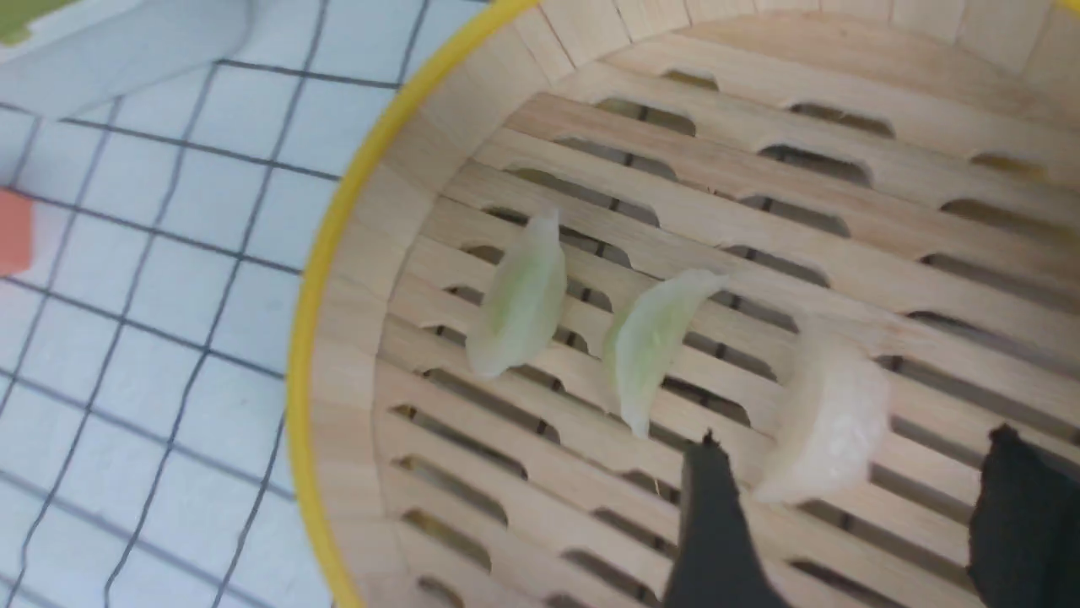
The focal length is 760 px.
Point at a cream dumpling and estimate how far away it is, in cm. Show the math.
Position in the image: (831, 423)
Edges: (807, 500), (855, 344)
Size in pixels = √((855 - 807)² + (500 - 344)²) = 163 px
Physical size ≈ 4.3 cm
Depth = focal length · physical size / size in pixels = 760 · 4.3 / 163 = 20.0 cm
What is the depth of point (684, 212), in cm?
23.3
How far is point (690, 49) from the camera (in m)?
0.24
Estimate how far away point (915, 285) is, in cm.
20.6
